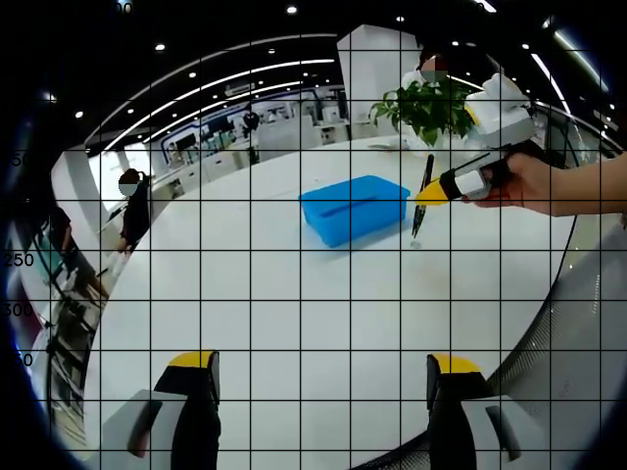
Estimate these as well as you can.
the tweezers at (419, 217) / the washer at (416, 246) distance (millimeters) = 53
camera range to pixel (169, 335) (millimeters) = 228
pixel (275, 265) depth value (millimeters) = 313
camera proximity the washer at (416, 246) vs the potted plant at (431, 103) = washer
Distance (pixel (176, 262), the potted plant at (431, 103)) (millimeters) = 845
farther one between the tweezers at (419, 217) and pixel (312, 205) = pixel (312, 205)
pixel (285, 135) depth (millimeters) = 1456
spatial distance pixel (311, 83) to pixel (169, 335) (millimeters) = 5758
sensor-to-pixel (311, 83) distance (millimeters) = 3935
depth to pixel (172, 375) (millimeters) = 62
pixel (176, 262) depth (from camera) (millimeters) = 377
